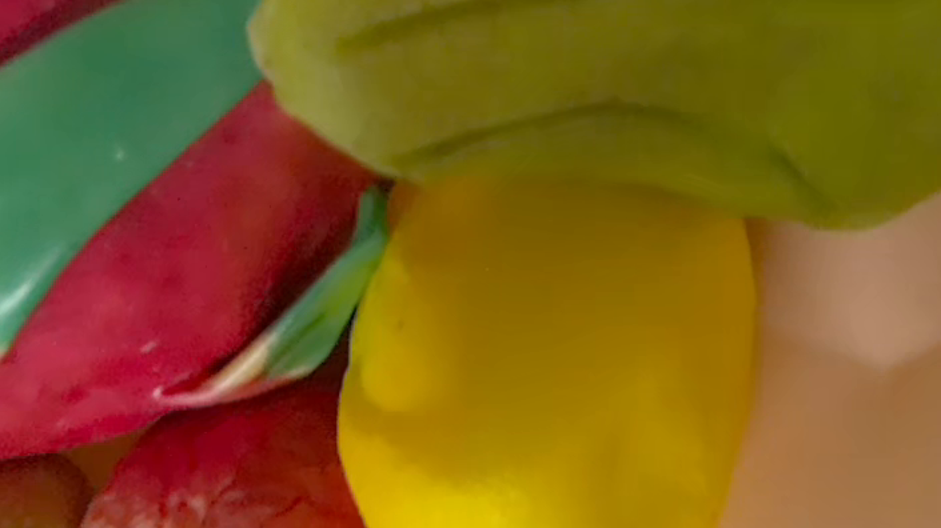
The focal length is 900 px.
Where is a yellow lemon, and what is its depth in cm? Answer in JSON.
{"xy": [558, 315], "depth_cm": 11.6}
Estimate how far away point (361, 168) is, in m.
0.126
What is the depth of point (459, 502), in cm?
11.7
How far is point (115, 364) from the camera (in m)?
0.121
